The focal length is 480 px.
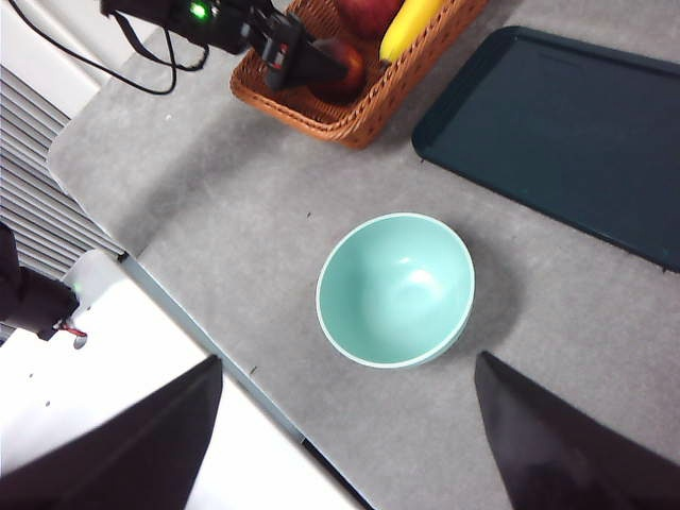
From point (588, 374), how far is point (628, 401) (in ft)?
0.090

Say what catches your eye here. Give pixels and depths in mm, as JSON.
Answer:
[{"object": "bowl", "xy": [395, 290], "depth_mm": 402}]

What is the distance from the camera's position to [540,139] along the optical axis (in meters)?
0.411

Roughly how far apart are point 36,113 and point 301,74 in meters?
1.136

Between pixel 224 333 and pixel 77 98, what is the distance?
117.8cm

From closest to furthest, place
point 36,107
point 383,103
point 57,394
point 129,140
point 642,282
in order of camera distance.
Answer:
1. point 642,282
2. point 383,103
3. point 57,394
4. point 129,140
5. point 36,107

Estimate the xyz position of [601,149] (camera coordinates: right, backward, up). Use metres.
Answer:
(0.203, -0.385, 0.084)

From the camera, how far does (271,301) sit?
45.0 cm

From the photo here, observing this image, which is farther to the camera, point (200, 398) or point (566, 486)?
point (200, 398)

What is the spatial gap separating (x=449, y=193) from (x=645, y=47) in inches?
8.16

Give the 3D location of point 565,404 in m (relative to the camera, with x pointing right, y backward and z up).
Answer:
(0.042, -0.093, -0.029)

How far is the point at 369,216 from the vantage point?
451 mm

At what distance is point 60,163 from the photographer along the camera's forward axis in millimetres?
694

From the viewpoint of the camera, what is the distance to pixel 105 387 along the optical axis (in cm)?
47.8

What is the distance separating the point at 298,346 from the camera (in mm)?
419

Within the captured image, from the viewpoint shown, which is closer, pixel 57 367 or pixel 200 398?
pixel 200 398

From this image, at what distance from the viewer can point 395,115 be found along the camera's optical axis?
48.9 centimetres

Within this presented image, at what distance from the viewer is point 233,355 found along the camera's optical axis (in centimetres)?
43.9
